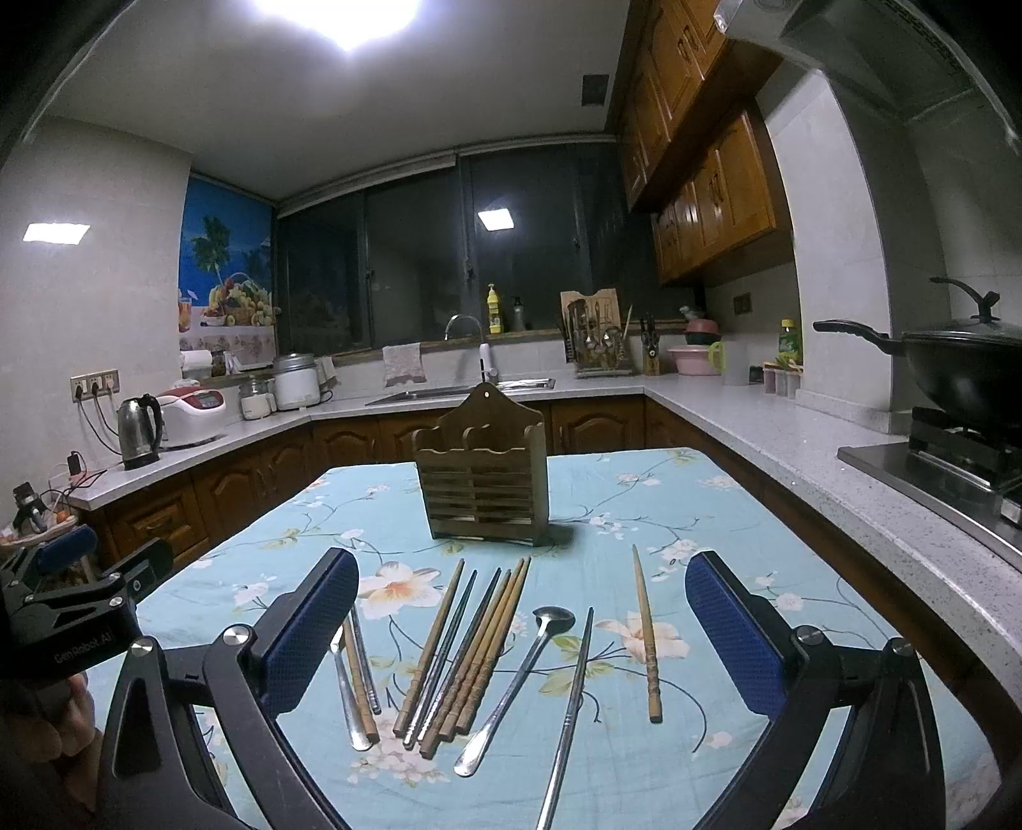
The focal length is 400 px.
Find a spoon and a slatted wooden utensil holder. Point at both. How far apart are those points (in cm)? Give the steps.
Spoon: at (551, 618), depth ≈ 31.0 cm
Slatted wooden utensil holder: at (480, 462), depth ≈ 43.9 cm
Offset in the image plane ≈ 14.5 cm
Depth offset = 43.9 - 31.0 = 12.9 cm
Total distance = √(offset in the image plane² + depth offset²) = √(14.5² + 12.9²) = 19.4 cm
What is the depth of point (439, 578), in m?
0.39
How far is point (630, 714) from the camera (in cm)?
19.8
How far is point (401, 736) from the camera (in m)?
0.19
